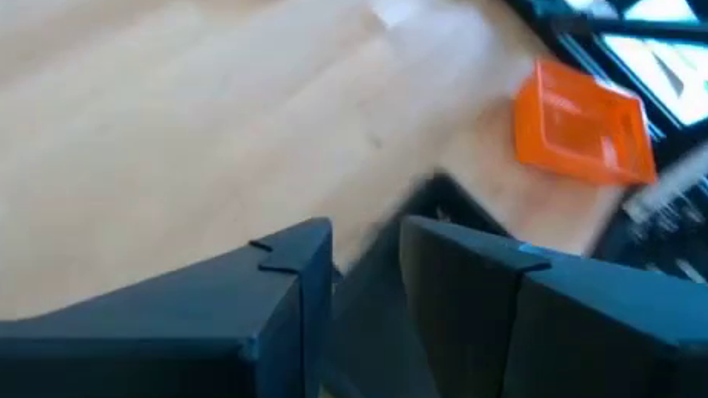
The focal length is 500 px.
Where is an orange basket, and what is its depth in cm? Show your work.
Location: (581, 137)
Edges: (515, 104), (650, 146)
Apparent span = √((650 - 515)² + (146 - 104)²) = 141 px
Actual span ≈ 17.4 cm
Depth = focal length · actual span / apparent span = 500 · 17.4 / 141 = 61.7 cm
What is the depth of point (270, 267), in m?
0.075
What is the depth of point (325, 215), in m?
0.463
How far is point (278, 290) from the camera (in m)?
0.063
